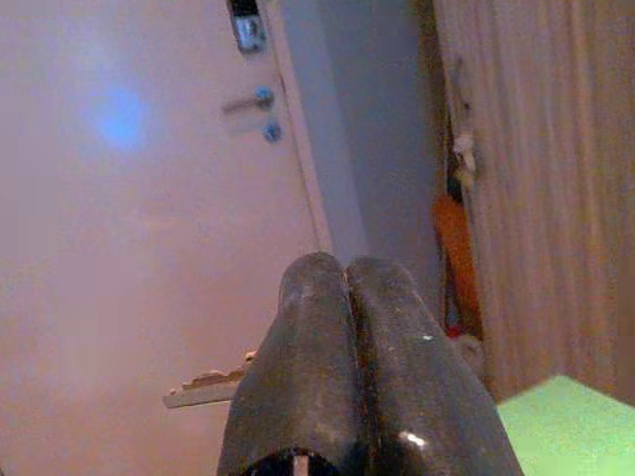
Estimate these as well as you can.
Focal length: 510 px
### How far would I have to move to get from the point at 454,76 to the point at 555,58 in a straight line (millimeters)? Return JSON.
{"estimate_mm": 242}

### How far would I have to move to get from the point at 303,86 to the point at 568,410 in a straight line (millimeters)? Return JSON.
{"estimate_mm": 840}

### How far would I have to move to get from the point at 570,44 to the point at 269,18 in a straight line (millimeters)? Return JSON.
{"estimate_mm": 626}

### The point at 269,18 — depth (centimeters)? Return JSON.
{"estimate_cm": 109.4}

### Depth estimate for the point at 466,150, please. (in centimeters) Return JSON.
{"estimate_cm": 99.0}

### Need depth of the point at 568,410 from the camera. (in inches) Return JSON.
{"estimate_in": 24.6}

